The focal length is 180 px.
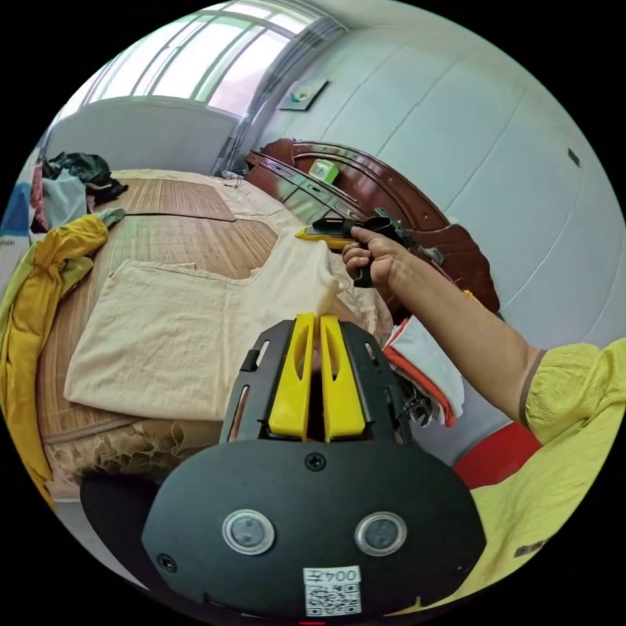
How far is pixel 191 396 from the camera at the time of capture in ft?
1.045

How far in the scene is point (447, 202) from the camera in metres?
1.049

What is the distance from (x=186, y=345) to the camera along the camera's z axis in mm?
378

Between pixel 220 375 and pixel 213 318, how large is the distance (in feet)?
0.583

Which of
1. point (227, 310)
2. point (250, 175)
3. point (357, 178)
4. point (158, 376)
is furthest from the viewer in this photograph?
point (250, 175)

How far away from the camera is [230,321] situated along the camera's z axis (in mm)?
507

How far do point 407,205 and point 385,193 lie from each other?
0.212 metres

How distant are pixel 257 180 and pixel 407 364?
2421mm

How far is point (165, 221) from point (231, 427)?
3.691 feet

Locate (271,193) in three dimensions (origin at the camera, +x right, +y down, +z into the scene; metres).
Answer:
(-0.480, -1.318, 1.646)

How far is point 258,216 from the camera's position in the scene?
1.290m

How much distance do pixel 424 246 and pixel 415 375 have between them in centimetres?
96.3

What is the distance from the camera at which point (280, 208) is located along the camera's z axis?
1452 millimetres

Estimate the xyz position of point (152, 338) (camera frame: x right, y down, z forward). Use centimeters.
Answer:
(-38.7, 4.6, 32.6)

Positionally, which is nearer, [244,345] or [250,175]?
[244,345]

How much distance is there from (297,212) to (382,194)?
0.751 m

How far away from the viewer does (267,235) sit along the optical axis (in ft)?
3.744

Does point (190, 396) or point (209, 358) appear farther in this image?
point (209, 358)

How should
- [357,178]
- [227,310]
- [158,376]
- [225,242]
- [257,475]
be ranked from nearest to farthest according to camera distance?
[257,475] < [158,376] < [227,310] < [225,242] < [357,178]

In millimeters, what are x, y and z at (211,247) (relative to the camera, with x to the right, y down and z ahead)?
(-497, -337, 746)

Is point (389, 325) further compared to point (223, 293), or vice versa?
point (389, 325)

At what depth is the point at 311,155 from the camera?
1.567 metres

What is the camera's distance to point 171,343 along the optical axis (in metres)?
0.353
